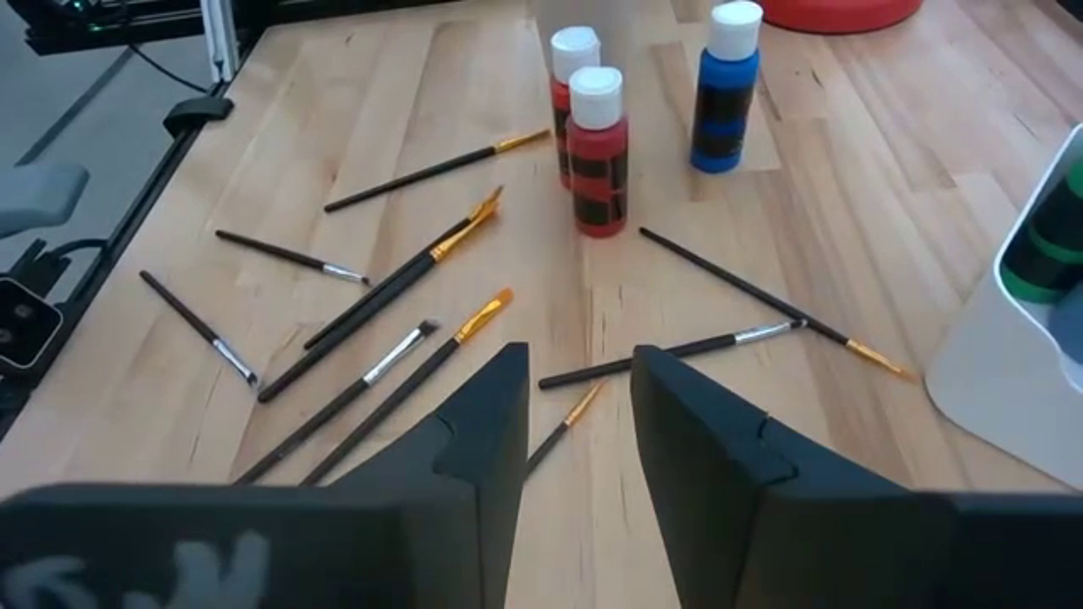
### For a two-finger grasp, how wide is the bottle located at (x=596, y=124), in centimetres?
It's about 3.1 centimetres across.

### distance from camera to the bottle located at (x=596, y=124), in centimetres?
28.2 centimetres from the camera.

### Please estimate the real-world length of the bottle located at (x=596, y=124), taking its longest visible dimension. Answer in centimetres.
It's 9.8 centimetres long.

